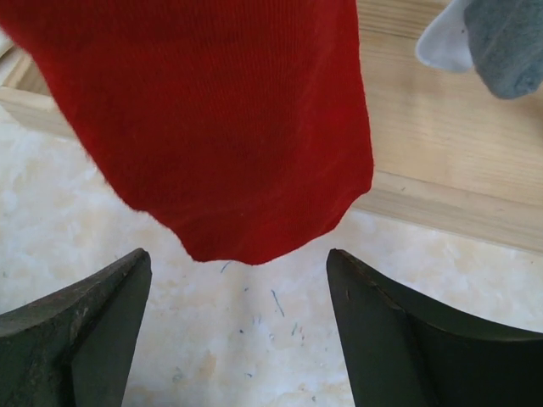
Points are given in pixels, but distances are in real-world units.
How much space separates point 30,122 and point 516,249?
0.49 meters

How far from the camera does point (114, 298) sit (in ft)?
0.34

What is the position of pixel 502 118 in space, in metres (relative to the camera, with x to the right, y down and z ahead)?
(0.235, -0.087, 0.385)

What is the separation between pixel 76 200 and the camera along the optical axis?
0.35m

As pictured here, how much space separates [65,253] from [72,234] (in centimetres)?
2.0

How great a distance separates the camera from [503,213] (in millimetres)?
296

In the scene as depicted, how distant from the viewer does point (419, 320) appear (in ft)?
0.26

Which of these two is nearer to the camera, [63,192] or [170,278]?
[170,278]

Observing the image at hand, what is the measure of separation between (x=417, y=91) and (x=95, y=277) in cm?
38.5

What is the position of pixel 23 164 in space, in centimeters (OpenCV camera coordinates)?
(-26.2, -4.2, 36.9)

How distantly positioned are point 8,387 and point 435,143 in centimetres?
38.7

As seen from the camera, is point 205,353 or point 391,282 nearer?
point 391,282

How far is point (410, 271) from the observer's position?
328 millimetres

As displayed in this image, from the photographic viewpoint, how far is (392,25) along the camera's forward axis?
0.42 meters

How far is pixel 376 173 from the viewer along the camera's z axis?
1.009 ft

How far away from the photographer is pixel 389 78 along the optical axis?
0.40 metres
